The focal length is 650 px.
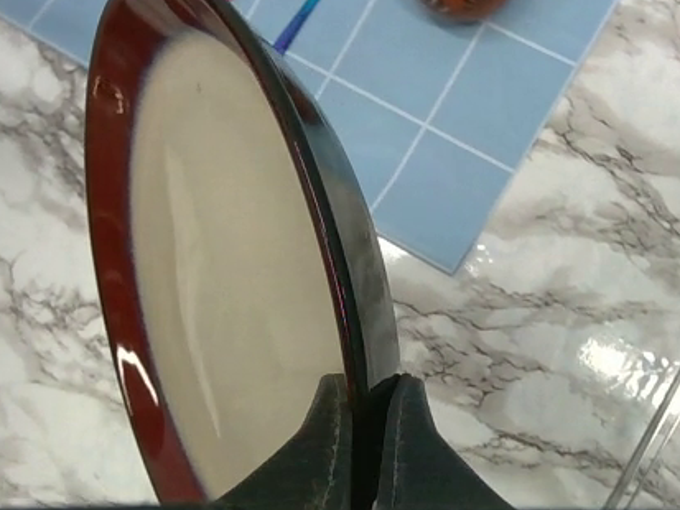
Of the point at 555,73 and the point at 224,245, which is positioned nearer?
the point at 224,245

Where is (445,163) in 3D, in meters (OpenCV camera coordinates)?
(0.073, -0.063, 0.450)

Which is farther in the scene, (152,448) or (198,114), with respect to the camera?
(152,448)

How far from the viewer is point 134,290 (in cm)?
27.9

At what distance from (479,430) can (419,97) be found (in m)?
0.235

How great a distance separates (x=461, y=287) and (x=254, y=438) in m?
0.243

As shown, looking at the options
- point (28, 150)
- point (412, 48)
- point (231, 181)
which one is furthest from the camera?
point (28, 150)

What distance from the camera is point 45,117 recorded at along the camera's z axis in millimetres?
556

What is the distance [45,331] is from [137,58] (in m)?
0.372

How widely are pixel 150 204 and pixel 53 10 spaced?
38.7cm

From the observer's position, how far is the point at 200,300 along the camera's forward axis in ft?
0.805

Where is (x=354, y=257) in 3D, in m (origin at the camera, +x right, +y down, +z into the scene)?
(0.003, 0.001, 0.123)

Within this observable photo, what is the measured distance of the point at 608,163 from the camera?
41.8 cm

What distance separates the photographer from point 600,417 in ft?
1.302

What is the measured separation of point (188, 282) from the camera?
250mm

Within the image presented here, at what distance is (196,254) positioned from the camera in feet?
0.790

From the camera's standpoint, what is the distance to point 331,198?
0.122 metres

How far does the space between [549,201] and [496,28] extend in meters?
0.128

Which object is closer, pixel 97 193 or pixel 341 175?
pixel 341 175

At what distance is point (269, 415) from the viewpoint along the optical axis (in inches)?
8.39

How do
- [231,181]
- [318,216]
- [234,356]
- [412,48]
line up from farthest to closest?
[412,48] > [234,356] > [231,181] > [318,216]

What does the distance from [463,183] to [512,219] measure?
0.042 m

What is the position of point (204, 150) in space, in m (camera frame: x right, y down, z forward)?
(-0.043, -0.033, 0.217)
